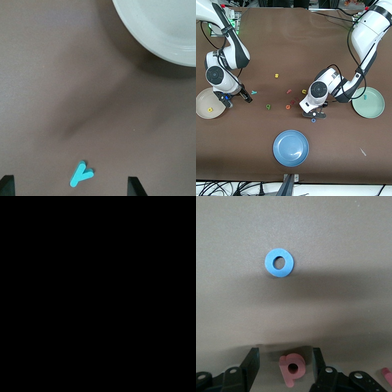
- Compute the distance along the gripper's forward axis from the finger tips to the beige plate at (183, 35).
- 0.056 metres
- What lateral offset do the fingertips have to make up to be aligned with the beige plate at (183, 35)?
- right: 0.117 metres
- How far vertically does the beige plate at (183, 35) sit from the gripper's forward line, in the gripper's own frame?
- up: 0.135 metres
